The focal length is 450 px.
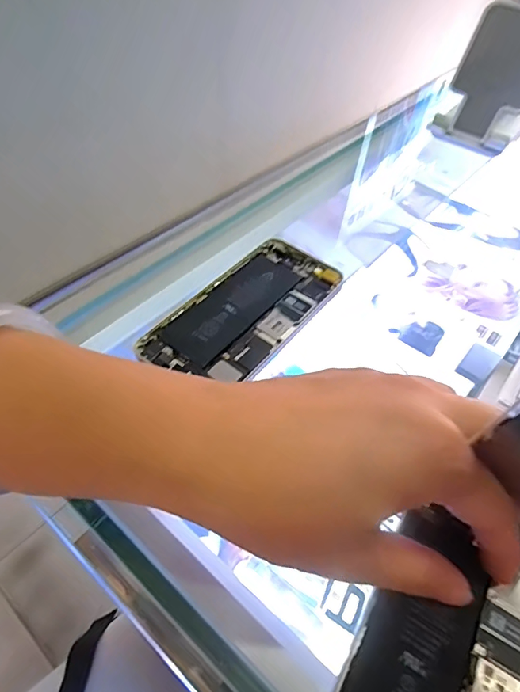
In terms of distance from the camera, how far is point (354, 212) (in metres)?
0.668

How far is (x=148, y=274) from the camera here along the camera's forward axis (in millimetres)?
276

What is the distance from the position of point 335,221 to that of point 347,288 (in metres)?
0.143

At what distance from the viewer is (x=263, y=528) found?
126 mm

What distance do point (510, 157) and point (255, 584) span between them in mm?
885

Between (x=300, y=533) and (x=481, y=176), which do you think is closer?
(x=300, y=533)

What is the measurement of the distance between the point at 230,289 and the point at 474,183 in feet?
2.342

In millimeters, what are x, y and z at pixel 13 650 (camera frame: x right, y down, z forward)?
(-516, 638, 933)

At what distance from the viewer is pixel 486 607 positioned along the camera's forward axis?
0.542 ft

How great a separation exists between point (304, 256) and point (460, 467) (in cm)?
18.2

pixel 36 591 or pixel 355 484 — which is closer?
pixel 355 484

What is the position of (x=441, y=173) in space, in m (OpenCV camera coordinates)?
(0.327, -0.312, 0.804)

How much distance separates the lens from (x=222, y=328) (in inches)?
9.42

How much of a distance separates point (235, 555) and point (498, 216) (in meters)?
0.704

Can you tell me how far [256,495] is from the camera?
0.125 metres

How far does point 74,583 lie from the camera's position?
991 mm

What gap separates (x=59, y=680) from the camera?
478 mm

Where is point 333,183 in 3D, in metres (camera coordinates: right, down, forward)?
(0.106, -0.236, 0.647)

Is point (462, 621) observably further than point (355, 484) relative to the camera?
Yes

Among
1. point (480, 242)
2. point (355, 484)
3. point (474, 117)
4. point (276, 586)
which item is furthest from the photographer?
point (480, 242)

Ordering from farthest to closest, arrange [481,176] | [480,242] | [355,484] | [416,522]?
[481,176] > [480,242] > [416,522] > [355,484]

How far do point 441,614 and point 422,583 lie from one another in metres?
0.024

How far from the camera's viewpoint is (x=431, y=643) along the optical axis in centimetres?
15.5
